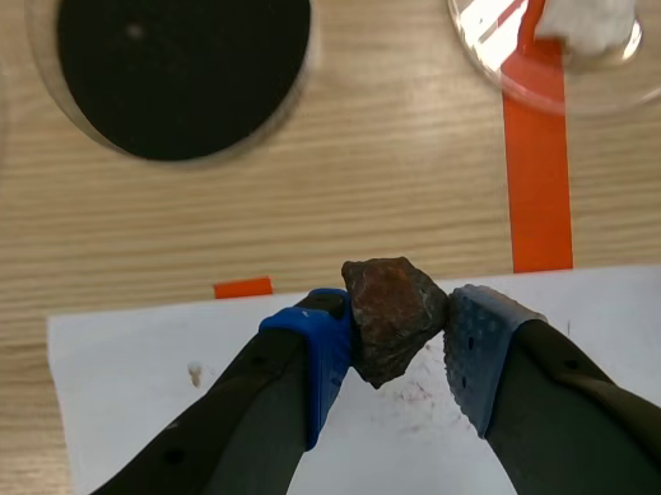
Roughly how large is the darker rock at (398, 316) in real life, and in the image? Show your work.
Actual span ≈ 3.0 cm
Endpoints: (391, 258), (405, 369)
Apparent span = √((405 - 391)² + (369 - 258)²) = 112 px
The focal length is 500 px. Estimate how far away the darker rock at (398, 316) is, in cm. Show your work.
Distance from the camera = focal length · actual span / apparent span = 500 · 3.0 / 112 = 13.4 cm
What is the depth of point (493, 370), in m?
0.117
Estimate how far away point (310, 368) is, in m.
0.116
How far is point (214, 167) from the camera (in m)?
0.170
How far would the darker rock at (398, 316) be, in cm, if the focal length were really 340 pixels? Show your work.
Distance from the camera = focal length · actual span / apparent span = 340 · 3.0 / 112 = 9.1 cm
